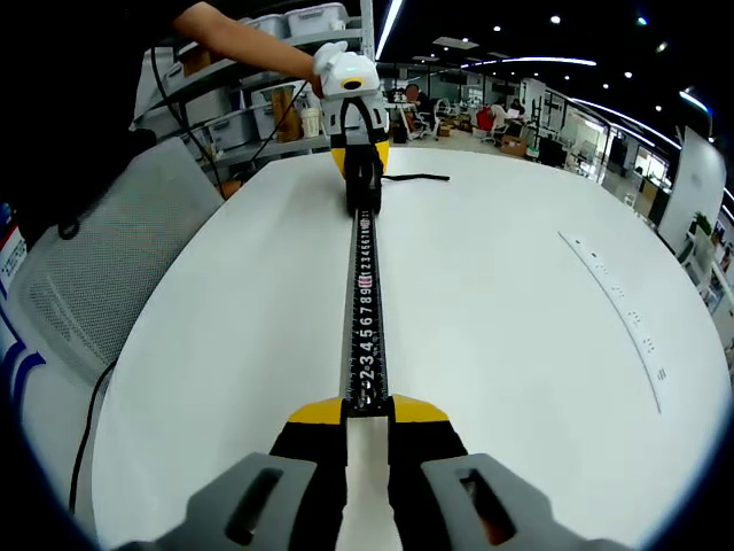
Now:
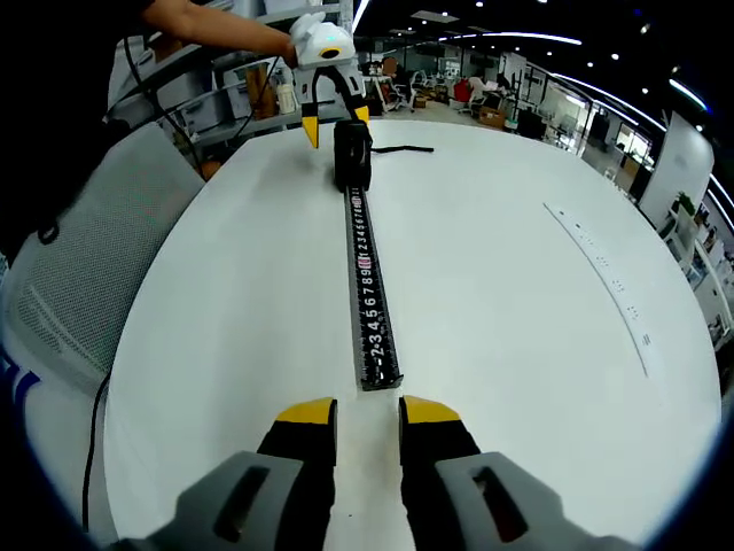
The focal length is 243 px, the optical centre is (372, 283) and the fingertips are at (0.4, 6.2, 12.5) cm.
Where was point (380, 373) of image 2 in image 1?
[366, 397]
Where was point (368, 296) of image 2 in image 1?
[365, 316]
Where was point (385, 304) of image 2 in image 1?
[382, 324]
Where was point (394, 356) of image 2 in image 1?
[385, 379]
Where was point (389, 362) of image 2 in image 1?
[378, 386]
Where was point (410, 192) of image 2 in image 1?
[421, 219]
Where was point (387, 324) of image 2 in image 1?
[380, 345]
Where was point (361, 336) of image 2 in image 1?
[351, 357]
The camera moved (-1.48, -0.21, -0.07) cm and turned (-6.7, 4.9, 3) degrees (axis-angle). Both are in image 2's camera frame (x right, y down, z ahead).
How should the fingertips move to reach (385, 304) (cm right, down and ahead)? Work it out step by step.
Match in image 1: (382, 324)
Lens distortion: small
With the camera's turn undone = (382, 324) rotated by (6.7, -4.9, -3) degrees = (363, 295)
Shift in x = 363 - 385 = -22 px
Pixels from centre = 363 - 372 = -9 px
Depth = (focal length · move right - pixels from centre · move ahead) / shift = (243 · (-1.48) - (-9) · (-0.07)) / (-22) = (-359.64 - 0.63) / (-22) = -360.27 / (-22) = 16.4 cm
Right of the camera = (x - centre x) · depth / focal length = (385 - 372) · 16.4 / 243 = 0.9 cm
Down from the camera = (y - centre y) · depth / focal length = (304 - 283) · 16.4 / 243 = 1.4 cm
From the fingertips = (right, down, depth) - fingertips = (0.9, 1.4, 16.4) - (0.4, 6.2, 12.5) = (0.5, -4.8, 3.9) cm
Would closing now pinch that exact spot? no
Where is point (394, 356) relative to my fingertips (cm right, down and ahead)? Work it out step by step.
Match in image 1: (385, 379)
Lens distortion: small
With the camera's turn undone = (385, 379) rotated by (6.7, -4.9, -3) degrees = (368, 347)
Shift in x = 368 - 394 = -26 px
Pixels from centre = 368 - 372 = -4 px
Depth = (focal length · move right - pixels from centre · move ahead) / shift = (243 · (-1.48) - (-4) · (-0.07)) / (-26) = (-359.64 - 0.28) / (-26) = -359.92 / (-26) = 13.8 cm
Right of the camera ≈ 1.3 cm
Down from the camera ≈ 4.3 cm
From the fingertips = (right, down, depth) - fingertips = (1.3, 4.3, 13.8) - (0.4, 6.2, 12.5) = (0.9, -1.9, 1.3) cm
Would closing now pinch that exact spot? no
